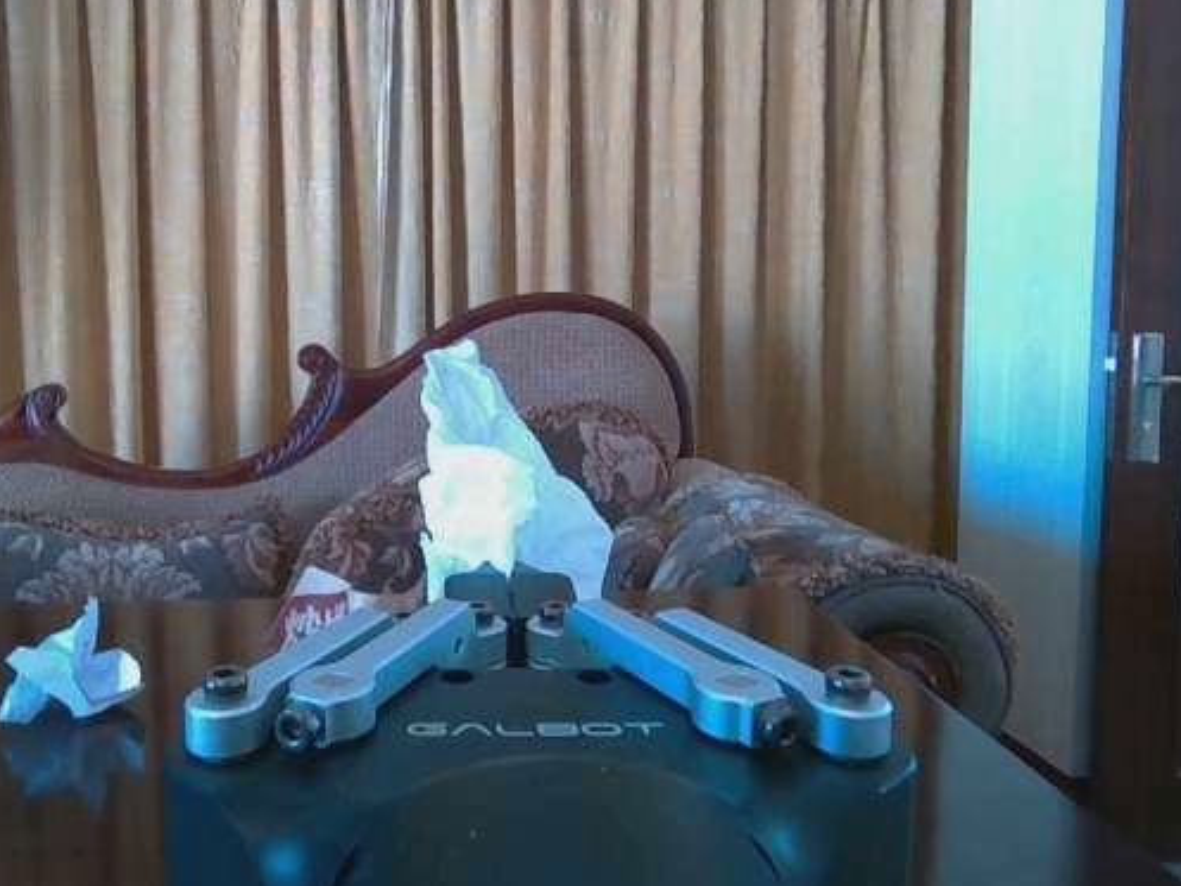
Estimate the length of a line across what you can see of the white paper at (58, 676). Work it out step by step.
Actual span ≈ 5.1 cm
Endpoints: (38, 646), (83, 715)
Apparent span = √((83 - 38)² + (715 - 646)²) = 82 px
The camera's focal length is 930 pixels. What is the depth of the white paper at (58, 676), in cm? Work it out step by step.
Depth = focal length · actual span / apparent span = 930 · 5.1 / 82 = 57.8 cm
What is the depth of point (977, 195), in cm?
216.8
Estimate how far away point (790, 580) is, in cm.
121.0
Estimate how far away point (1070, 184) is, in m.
1.844
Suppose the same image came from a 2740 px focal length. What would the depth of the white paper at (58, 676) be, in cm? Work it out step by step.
Depth = focal length · actual span / apparent span = 2740 · 5.1 / 82 = 170.4 cm
